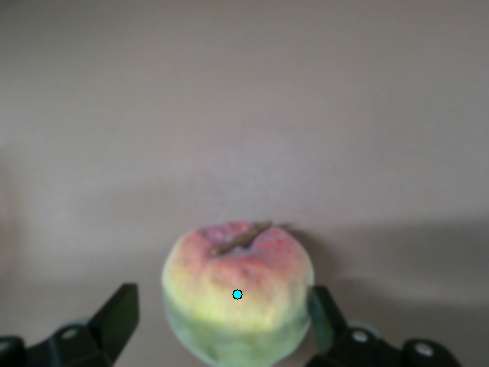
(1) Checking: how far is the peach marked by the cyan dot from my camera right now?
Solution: About 5.2 in.
